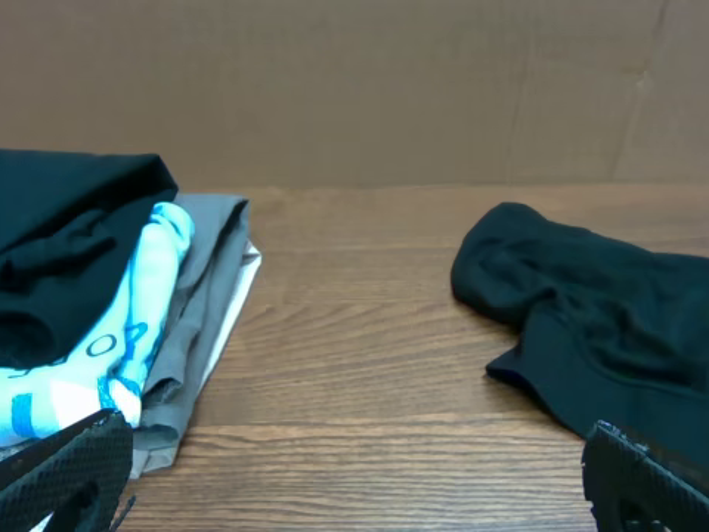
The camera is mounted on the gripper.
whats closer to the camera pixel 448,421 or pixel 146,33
pixel 448,421
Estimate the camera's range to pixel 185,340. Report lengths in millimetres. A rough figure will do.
293 mm
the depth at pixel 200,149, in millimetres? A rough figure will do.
583 mm
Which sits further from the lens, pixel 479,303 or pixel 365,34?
pixel 365,34
